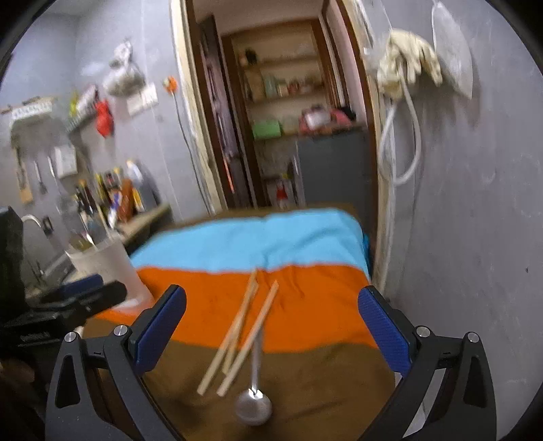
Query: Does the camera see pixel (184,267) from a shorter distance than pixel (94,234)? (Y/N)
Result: N.
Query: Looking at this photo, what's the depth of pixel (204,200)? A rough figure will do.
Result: Approximately 87 cm.
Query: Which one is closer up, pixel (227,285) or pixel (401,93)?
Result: Pixel (227,285).
